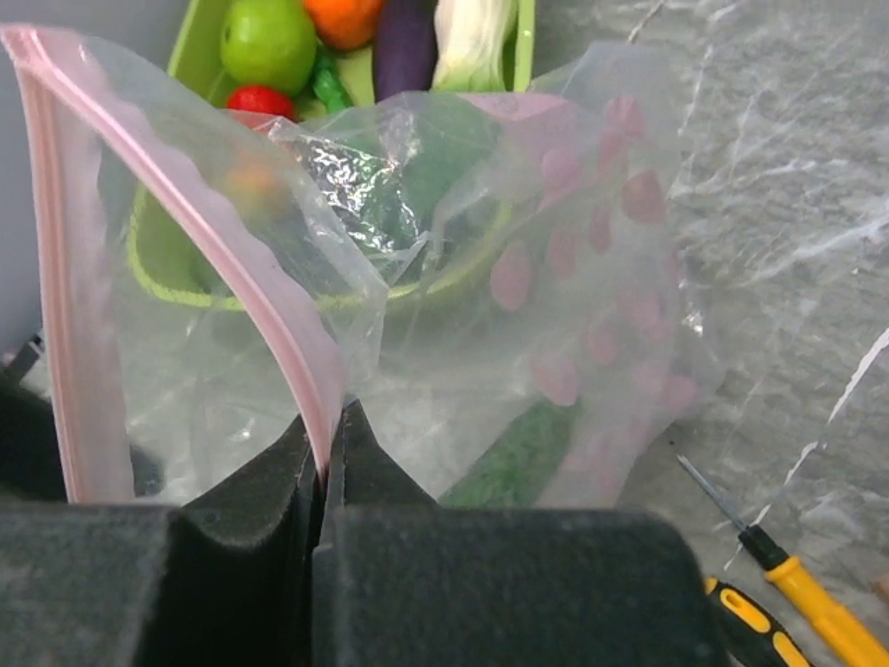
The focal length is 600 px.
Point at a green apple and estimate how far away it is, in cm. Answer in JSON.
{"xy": [268, 42], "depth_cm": 46.5}
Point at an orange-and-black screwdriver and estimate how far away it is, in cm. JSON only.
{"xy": [786, 577], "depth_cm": 28.8}
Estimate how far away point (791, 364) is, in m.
0.33
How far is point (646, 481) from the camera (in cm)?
33.4
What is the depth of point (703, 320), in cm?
34.9
